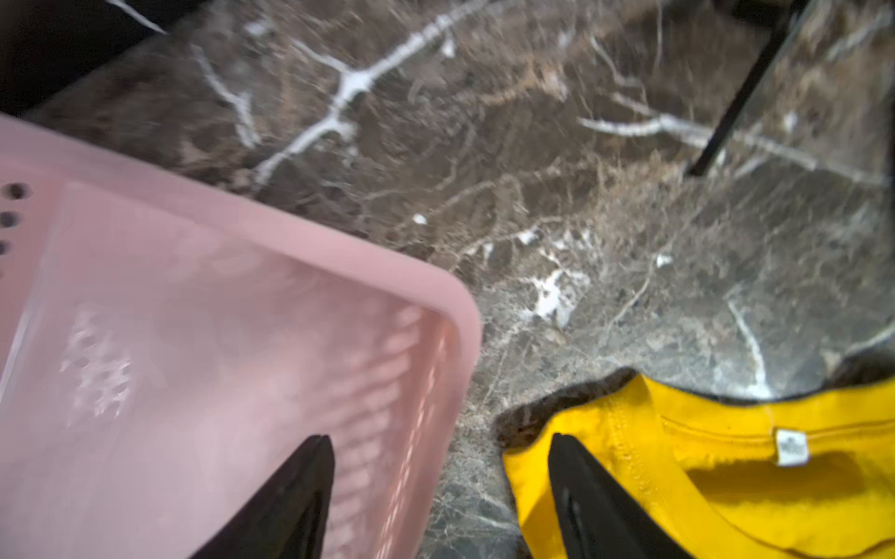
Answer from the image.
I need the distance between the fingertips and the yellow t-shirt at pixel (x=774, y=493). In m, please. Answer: 0.180
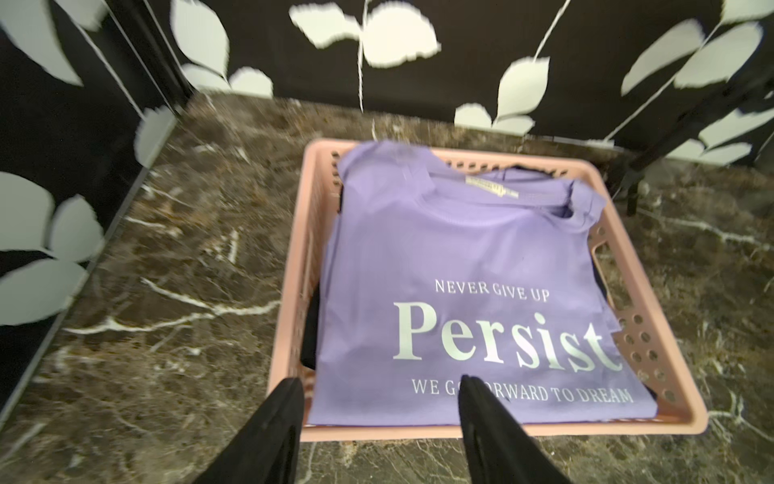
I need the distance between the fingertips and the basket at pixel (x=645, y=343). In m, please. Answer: 0.291
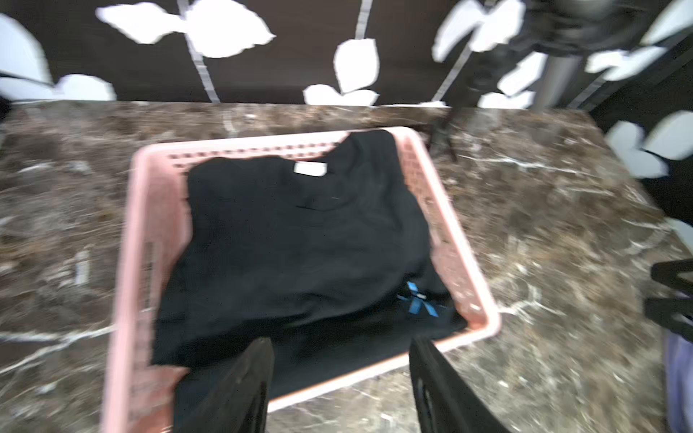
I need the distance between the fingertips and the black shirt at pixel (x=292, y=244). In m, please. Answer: 0.188
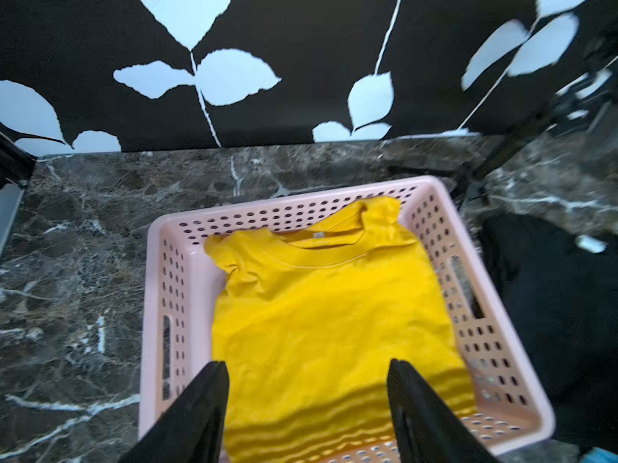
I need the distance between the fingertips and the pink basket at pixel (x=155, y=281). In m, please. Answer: 0.207
